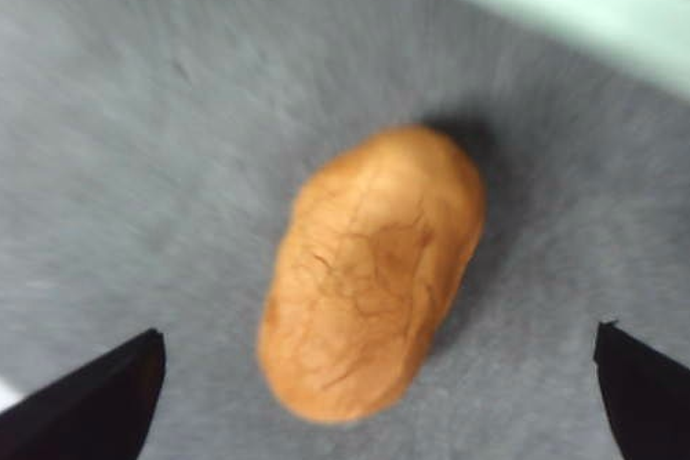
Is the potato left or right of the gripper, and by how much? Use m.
left: 0.001 meters
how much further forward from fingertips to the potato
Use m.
0.046 meters
